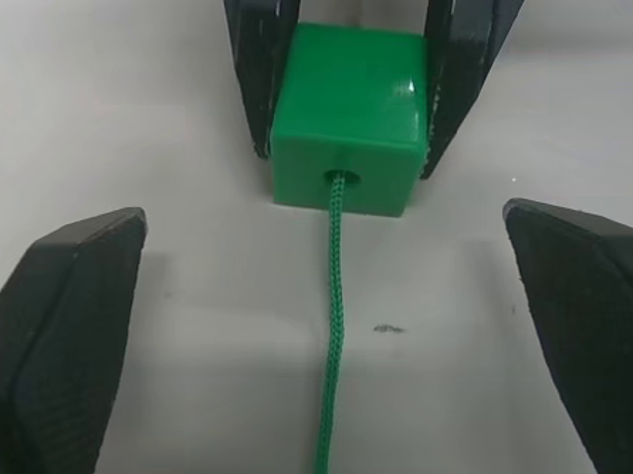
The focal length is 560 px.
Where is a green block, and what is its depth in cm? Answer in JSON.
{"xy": [352, 101], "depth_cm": 10.4}
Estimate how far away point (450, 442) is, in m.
0.09
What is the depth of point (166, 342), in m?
0.11
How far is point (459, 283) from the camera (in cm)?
10.9
